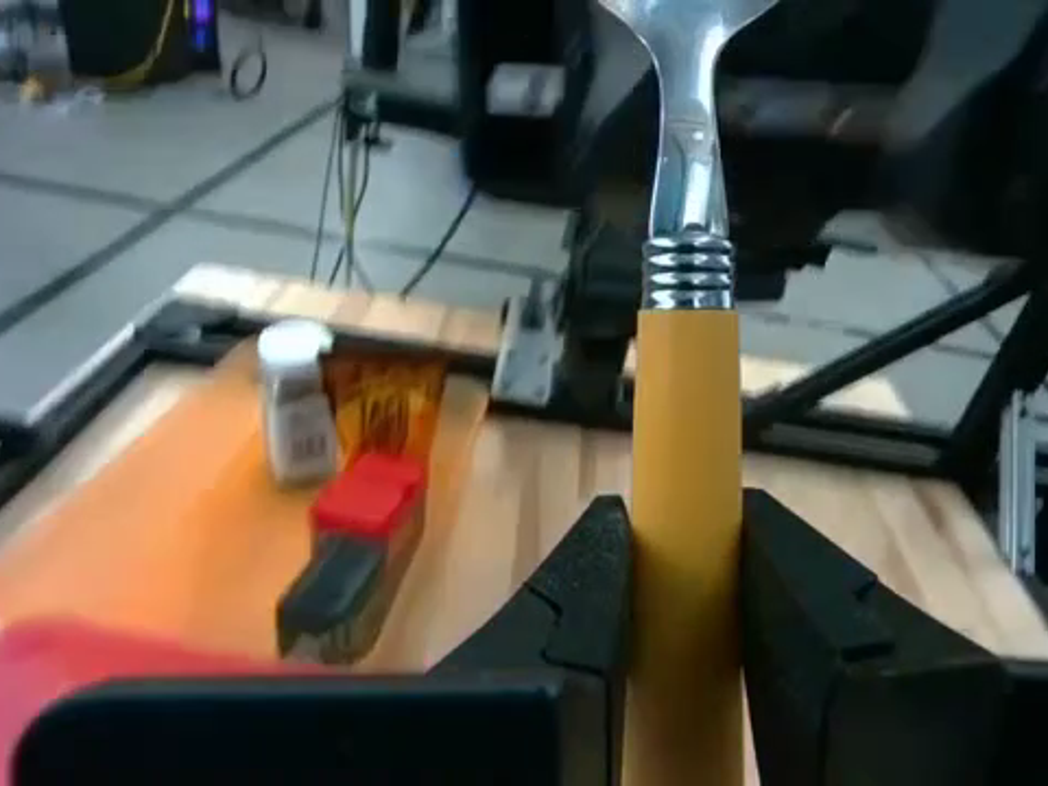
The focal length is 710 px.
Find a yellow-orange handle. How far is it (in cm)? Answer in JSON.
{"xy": [682, 749], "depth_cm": 8.7}
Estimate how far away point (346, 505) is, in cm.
38.1
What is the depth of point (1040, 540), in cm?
69.7
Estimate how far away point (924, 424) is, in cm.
70.8
